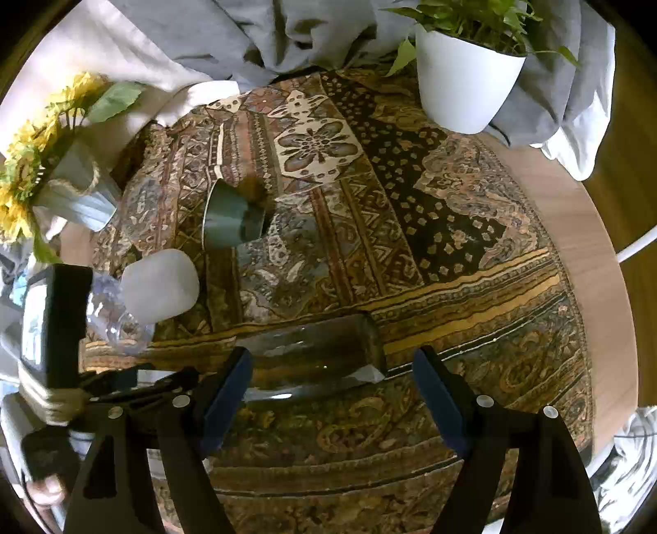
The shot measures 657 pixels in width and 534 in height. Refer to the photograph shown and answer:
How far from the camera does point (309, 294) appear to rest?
228 mm

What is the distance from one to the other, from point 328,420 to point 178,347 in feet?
0.56

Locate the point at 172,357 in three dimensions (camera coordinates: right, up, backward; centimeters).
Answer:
(-16.9, -8.1, -22.2)

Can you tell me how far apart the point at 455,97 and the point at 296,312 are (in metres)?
0.31

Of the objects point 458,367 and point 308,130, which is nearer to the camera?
point 458,367

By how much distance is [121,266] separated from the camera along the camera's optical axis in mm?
271

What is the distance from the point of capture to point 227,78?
0.31 meters

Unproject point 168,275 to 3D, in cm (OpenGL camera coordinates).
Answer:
(-14.4, 0.5, -19.1)

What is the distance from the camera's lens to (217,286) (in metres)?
0.24

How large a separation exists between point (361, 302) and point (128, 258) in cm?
32.4

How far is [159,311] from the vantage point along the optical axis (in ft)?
0.64

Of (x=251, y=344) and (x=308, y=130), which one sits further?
(x=308, y=130)

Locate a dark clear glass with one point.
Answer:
(316, 353)

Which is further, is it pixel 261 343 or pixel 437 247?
pixel 437 247

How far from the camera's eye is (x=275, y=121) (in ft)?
1.05

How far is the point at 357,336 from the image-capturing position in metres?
0.15

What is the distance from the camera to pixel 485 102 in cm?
21.2

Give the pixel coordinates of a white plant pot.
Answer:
(464, 78)

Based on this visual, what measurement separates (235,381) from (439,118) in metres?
0.37
